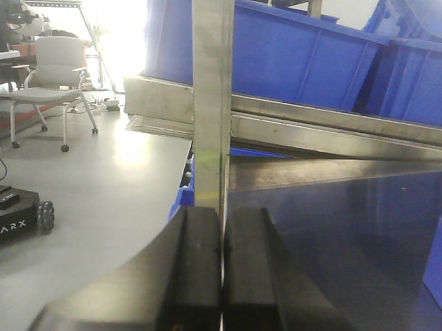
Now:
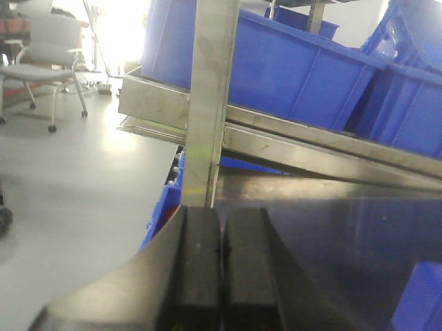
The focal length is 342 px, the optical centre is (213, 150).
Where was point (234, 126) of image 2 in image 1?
[240, 114]
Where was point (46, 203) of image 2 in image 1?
[65, 219]
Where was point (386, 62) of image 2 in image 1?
[388, 38]
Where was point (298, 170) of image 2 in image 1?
[310, 152]
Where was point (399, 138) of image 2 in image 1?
[410, 112]
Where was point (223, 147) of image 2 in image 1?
[232, 137]
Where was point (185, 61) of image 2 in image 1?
[186, 55]
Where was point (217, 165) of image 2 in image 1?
[227, 155]
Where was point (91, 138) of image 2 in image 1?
[103, 154]
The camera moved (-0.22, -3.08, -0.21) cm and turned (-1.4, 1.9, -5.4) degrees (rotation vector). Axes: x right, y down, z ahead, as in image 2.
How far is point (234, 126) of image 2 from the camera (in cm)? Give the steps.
In image 1: (240, 114)
Lens distortion: small
With the camera's turn undone = (240, 114) rotated by (1.4, -1.9, 5.4) degrees = (232, 108)
Parallax in y = 108 − 126 = -18 px
Pixels from centre = 108 − 150 = -42 px
Depth = (focal length × move down − pixels from centre × move ahead) ÷ parallax = (342 × (-3.08) − (-42) × (-0.21)) ÷ (-18) = (-1053.36 − 8.82) ÷ (-18) = -1062.18 ÷ (-18) = 59.0 cm
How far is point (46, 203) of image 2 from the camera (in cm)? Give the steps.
In image 1: (65, 219)
Lens distortion: small
With the camera's turn undone = (65, 219) rotated by (1.4, -1.9, 5.4) degrees = (46, 196)
Parallax in y = 196 − 203 = -7 px, too small to triangulate
Depth by eye ≈ 178.0 cm
